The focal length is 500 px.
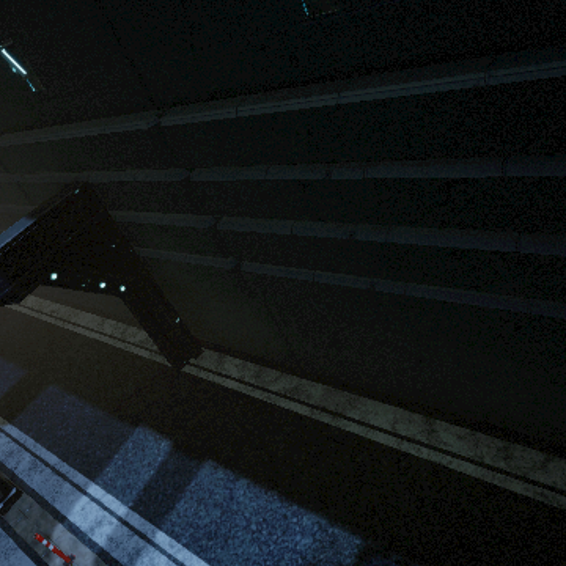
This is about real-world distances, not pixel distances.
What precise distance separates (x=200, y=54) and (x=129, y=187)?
11.5ft

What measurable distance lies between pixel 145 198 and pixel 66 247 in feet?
6.14

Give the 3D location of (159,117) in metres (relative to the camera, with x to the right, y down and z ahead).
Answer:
(-1.83, -2.47, 7.17)

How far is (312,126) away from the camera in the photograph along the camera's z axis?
18.0 ft

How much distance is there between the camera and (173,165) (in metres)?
7.57

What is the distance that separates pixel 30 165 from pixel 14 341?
7.80 m

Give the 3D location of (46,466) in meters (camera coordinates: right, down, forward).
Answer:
(-5.14, 3.89, 11.53)

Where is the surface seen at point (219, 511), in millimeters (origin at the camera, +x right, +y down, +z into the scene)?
(-1081, 3800, 9122)

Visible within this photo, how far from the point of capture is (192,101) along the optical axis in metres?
6.86

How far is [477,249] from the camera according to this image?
5.52 meters

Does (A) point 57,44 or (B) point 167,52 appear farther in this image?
(A) point 57,44

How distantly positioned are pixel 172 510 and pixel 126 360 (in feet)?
15.3

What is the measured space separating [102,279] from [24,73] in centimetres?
408

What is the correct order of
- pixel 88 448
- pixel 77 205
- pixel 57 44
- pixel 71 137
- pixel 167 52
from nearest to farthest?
pixel 167 52 < pixel 57 44 < pixel 71 137 < pixel 77 205 < pixel 88 448

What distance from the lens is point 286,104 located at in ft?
18.1

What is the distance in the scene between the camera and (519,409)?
299 inches

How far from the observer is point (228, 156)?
6.63 metres

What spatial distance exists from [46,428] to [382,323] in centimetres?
892

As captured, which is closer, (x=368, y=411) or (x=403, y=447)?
(x=403, y=447)

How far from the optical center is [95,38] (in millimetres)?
6673

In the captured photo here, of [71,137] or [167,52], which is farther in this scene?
[71,137]

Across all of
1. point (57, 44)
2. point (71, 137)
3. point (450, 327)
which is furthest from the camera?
point (71, 137)

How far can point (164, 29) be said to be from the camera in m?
5.86
